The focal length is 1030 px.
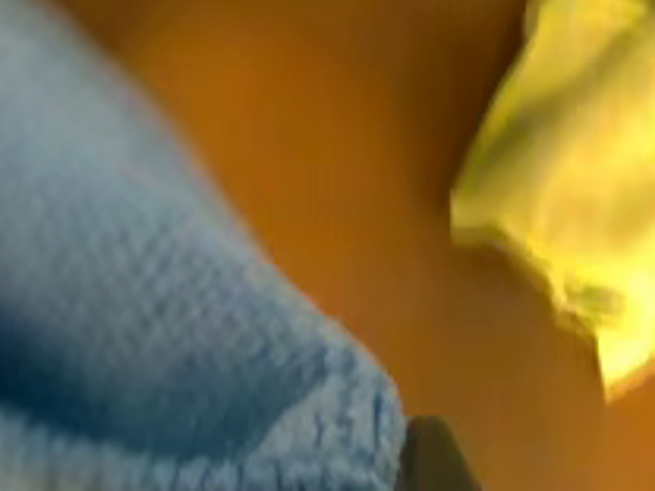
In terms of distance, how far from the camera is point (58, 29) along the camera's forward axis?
287 millimetres

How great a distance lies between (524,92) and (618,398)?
152 millimetres

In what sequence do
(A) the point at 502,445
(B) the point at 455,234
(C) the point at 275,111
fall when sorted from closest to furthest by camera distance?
(C) the point at 275,111 < (B) the point at 455,234 < (A) the point at 502,445

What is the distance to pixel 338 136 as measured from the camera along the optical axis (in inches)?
13.52

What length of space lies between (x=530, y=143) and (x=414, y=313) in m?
0.074

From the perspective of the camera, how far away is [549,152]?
353mm

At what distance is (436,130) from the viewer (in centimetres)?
36.4

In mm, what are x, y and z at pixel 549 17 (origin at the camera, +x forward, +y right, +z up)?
(348, 78, 80)

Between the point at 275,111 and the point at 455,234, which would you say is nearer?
the point at 275,111

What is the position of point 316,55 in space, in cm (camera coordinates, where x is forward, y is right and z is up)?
(33.4, -0.3, 6.3)

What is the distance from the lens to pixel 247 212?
33.1cm

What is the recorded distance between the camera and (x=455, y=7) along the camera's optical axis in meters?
0.359

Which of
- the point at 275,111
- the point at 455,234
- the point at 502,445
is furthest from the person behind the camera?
the point at 502,445

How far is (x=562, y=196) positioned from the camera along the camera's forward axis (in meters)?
0.355

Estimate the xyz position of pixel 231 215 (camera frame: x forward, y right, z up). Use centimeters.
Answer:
(32.3, -3.0, 1.0)

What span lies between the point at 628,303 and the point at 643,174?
54mm

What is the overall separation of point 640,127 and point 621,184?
21 millimetres

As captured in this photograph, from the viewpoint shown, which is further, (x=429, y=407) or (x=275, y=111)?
(x=429, y=407)

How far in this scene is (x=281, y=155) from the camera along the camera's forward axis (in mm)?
334

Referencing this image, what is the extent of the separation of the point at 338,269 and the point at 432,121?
0.206 feet

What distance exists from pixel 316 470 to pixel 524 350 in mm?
329

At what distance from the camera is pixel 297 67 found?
331 mm
